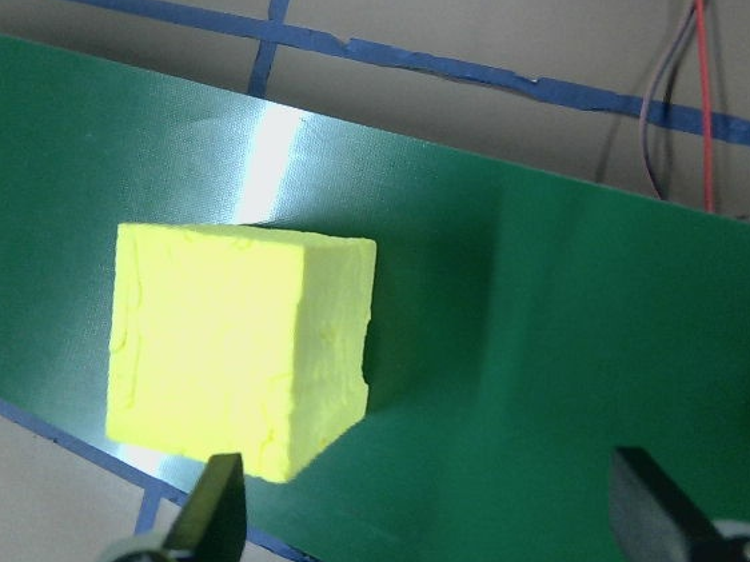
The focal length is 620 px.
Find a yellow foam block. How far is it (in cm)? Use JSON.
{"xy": [242, 322], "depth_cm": 16.1}
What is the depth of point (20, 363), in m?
0.257
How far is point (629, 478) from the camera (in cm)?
13.5
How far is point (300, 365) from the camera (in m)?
0.160
